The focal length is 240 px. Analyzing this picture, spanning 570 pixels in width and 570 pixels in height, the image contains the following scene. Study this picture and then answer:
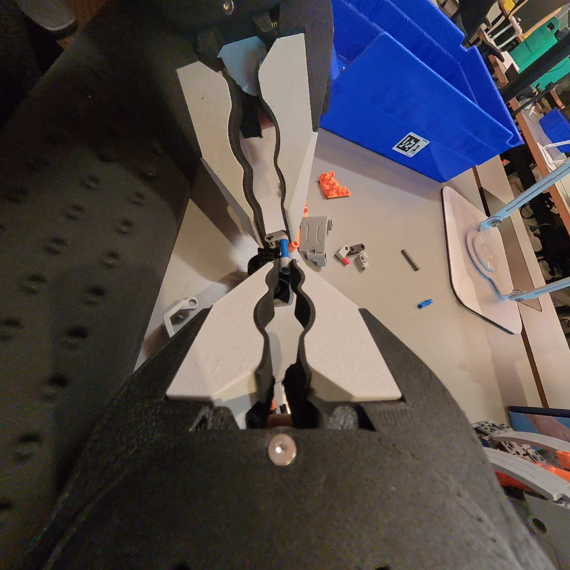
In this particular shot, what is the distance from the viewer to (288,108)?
4.93 inches

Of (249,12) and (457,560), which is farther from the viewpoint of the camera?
(249,12)

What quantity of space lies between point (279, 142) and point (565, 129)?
2712 mm

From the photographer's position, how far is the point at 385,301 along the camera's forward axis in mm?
253

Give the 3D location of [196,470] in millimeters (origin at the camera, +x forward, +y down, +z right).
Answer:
(46, 36, -17)

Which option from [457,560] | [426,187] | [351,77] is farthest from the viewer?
[426,187]

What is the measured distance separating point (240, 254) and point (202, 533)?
0.549ft

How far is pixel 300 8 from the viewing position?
0.110m

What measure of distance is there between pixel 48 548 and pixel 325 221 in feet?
0.706

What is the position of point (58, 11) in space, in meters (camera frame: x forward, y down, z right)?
(0.332, -0.380, -0.315)

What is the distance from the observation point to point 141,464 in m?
0.047

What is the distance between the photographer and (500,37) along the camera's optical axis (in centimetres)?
209.0

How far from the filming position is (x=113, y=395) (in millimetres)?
117

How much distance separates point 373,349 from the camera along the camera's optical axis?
0.253 ft

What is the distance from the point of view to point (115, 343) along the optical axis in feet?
0.400

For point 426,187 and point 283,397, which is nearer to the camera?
point 283,397

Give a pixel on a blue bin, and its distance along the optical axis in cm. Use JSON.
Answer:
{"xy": [401, 101], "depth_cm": 26.7}

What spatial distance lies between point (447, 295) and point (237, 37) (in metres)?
0.333
